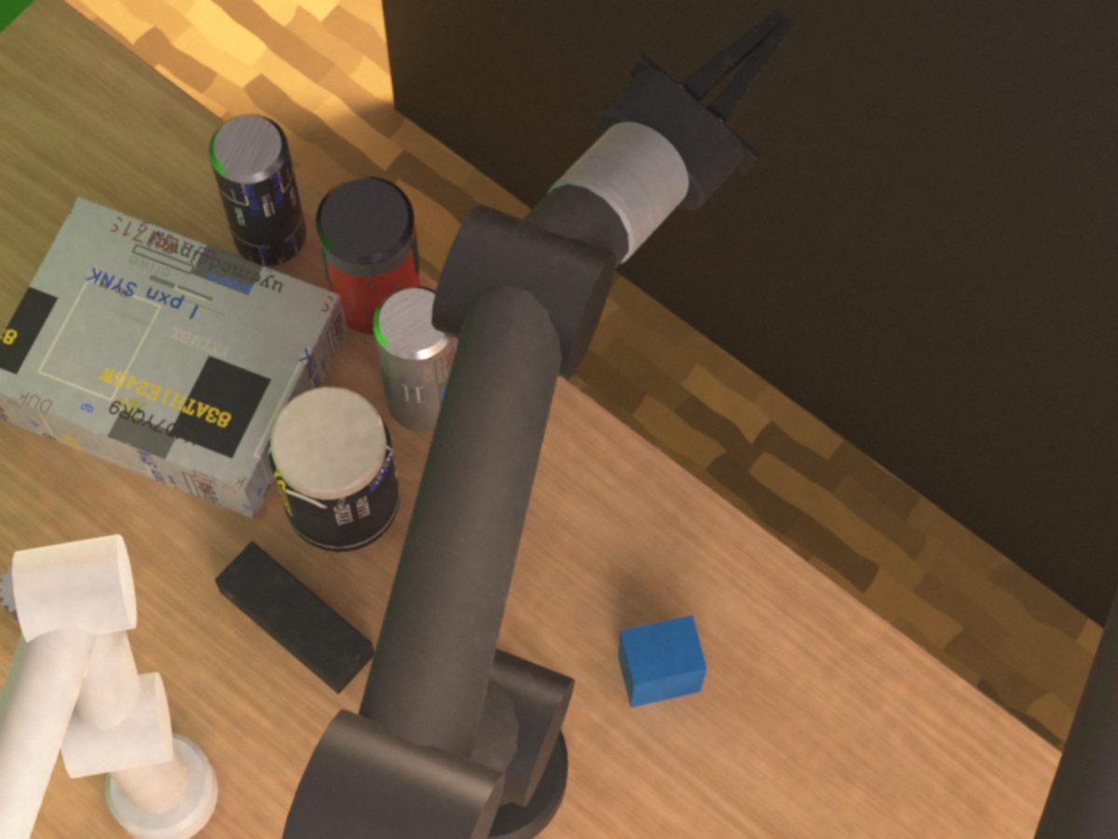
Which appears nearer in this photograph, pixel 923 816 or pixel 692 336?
pixel 923 816

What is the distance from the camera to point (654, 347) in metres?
2.272

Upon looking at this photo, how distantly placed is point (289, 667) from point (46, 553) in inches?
12.26

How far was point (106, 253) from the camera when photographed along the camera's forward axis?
1.505m

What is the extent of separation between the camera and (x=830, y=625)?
1.471 m

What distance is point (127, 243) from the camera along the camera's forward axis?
1.508 meters

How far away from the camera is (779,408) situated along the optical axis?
2248 millimetres

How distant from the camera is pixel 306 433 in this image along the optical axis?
1.395m

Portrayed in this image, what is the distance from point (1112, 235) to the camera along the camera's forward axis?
1.608 metres

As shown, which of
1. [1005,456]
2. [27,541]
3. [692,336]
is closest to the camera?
[27,541]

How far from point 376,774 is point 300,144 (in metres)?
1.391

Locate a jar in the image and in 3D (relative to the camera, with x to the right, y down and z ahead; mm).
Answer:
(334,469), at (-143, 32, 1386)

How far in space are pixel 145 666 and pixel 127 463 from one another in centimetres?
14.2

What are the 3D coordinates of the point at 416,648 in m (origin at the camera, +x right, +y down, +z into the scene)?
(-0.074, 0.118, 1.125)

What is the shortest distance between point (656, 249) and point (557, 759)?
0.887 m

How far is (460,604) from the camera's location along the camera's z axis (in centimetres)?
114.5

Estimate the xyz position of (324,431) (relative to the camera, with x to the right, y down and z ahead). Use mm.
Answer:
(-151, 7, 1396)
